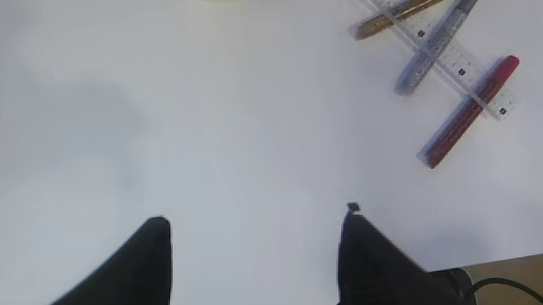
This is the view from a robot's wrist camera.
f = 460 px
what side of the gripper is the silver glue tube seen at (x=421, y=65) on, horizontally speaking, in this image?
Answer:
right
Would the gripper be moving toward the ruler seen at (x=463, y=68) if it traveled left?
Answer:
no
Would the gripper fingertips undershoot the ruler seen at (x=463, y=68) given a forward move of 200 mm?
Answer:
yes
